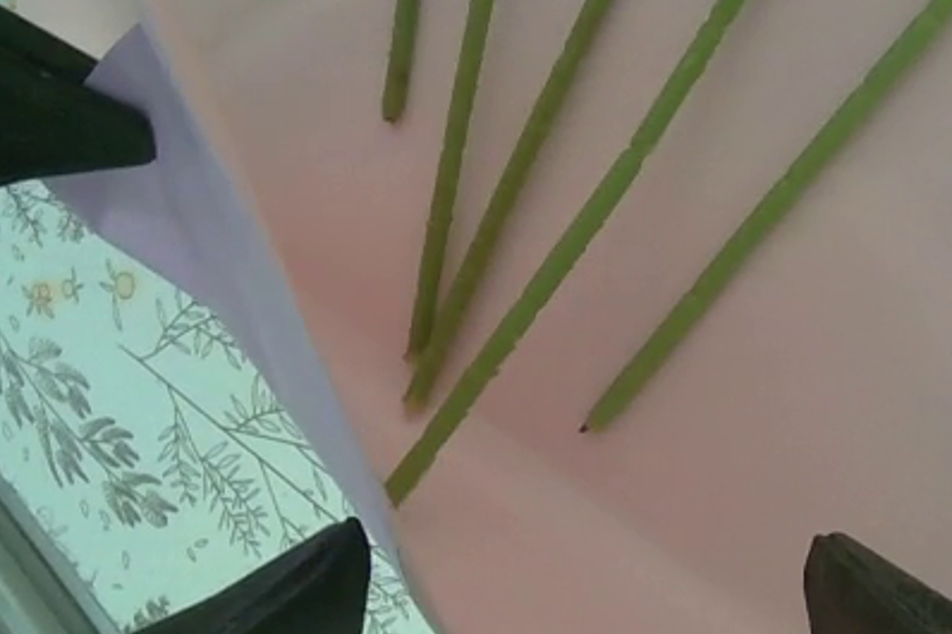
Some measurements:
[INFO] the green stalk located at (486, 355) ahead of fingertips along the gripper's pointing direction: 80mm
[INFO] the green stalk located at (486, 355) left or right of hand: Left
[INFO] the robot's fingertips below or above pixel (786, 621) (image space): Above
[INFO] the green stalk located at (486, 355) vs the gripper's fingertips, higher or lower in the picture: Higher
